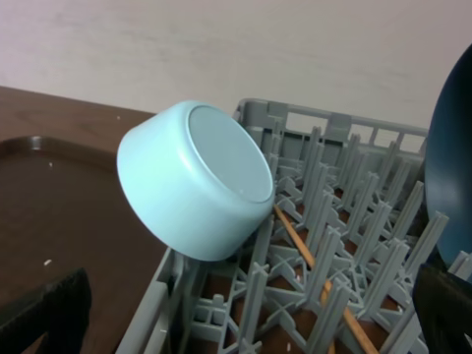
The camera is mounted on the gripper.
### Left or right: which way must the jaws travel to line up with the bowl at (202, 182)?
left

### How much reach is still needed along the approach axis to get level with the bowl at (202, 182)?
0.091 m

